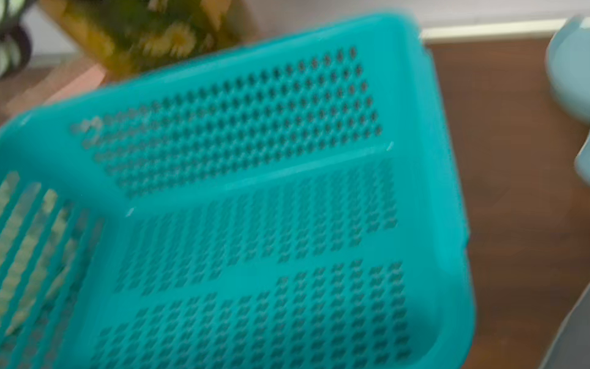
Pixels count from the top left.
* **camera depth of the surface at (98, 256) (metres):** 0.436
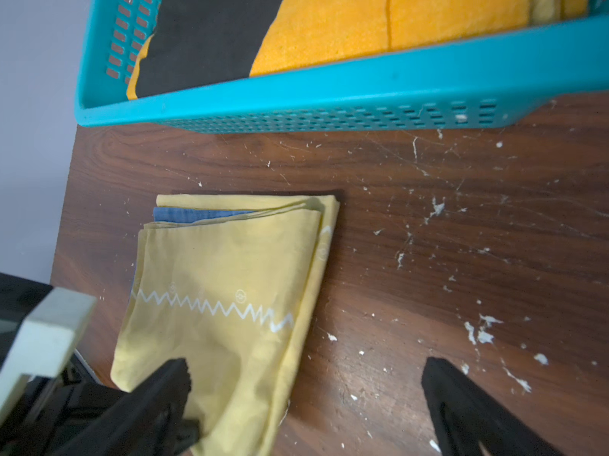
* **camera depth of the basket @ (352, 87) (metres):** 0.086
